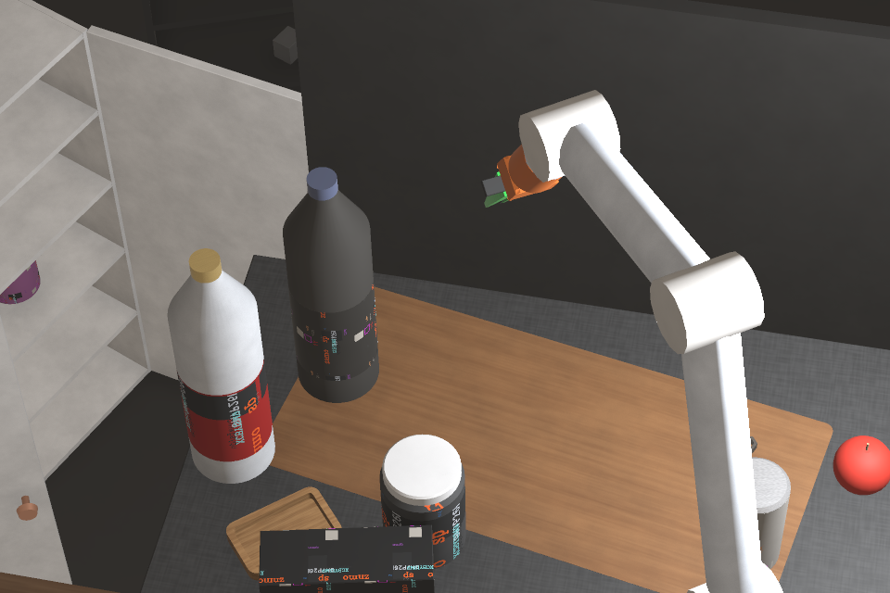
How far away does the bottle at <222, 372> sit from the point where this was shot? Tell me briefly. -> It's roughly 7.4 ft from the lens.
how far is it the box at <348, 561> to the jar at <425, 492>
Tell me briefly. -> Somewhere around 0.3 ft.
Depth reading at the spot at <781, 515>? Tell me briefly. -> I'd estimate 7.4 ft.
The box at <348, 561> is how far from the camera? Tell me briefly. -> About 7.3 ft from the camera.
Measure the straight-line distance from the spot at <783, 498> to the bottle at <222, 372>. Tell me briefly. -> Estimated: 1.8 ft.
